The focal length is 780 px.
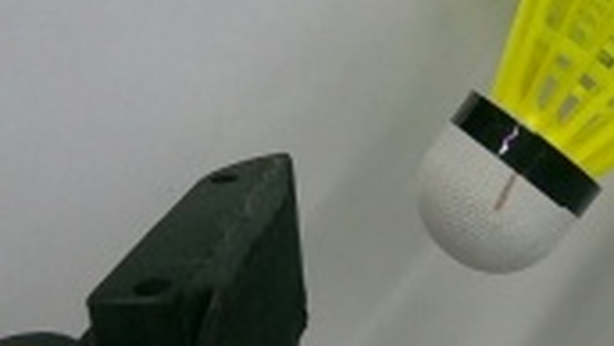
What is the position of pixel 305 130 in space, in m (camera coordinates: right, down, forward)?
(0.001, -0.011, 0.217)

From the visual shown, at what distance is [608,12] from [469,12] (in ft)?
0.407

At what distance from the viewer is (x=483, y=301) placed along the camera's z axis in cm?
19.4

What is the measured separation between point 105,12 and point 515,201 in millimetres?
162

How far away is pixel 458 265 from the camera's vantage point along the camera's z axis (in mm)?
198

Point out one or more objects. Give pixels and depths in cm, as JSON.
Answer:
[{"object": "cork", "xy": [501, 194], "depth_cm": 10.7}]

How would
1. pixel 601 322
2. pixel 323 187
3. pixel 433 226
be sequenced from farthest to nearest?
pixel 323 187, pixel 601 322, pixel 433 226

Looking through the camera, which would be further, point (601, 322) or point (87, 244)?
point (87, 244)

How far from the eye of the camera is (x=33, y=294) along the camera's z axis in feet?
0.687

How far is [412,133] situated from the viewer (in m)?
0.213

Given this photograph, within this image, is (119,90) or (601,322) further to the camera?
(119,90)

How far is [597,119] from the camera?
0.105 m

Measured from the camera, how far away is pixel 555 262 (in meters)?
0.195

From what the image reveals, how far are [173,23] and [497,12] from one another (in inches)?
3.61

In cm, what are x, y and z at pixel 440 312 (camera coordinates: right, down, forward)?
(3.4, 3.6, 19.4)

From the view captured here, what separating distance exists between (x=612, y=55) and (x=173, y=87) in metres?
0.145

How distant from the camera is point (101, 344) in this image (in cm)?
7.9

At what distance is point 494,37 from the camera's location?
22.1 centimetres
